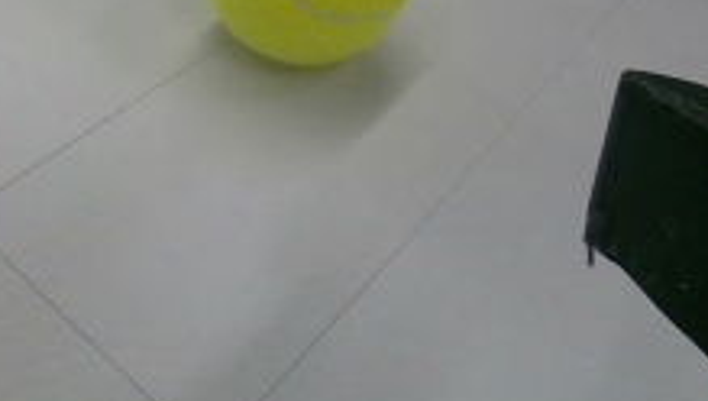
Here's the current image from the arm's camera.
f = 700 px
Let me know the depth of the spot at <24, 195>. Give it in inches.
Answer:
about 6.9 inches
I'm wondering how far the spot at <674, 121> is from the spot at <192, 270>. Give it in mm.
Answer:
about 120 millimeters
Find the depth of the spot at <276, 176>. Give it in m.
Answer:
about 0.200 meters
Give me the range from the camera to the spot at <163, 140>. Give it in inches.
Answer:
about 7.9 inches
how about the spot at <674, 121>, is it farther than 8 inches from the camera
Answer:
no
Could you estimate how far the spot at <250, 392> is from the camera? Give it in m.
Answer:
about 0.158 meters
